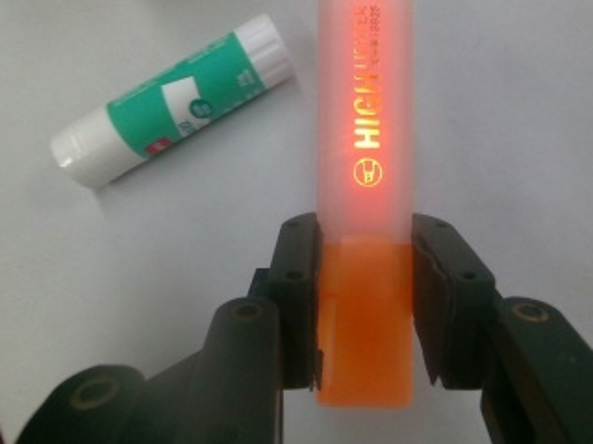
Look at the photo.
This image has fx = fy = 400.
| the surface at column 467, row 198 to the surface at column 547, row 110 straight line | 0.045 m |
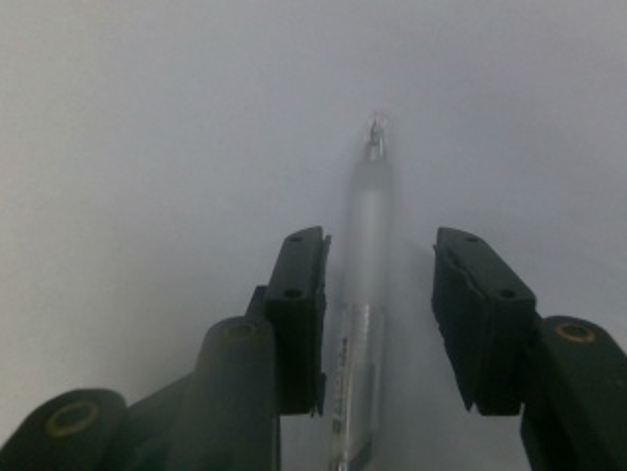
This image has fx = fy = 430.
| the surface at column 404, row 375 to the surface at column 590, row 248 straight line | 0.064 m |
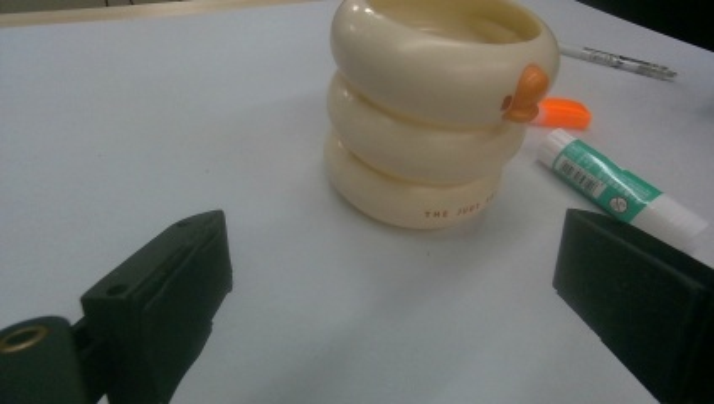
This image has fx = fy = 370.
| the surface at column 357, row 196 to the surface at column 24, row 189 straight line | 0.174 m |
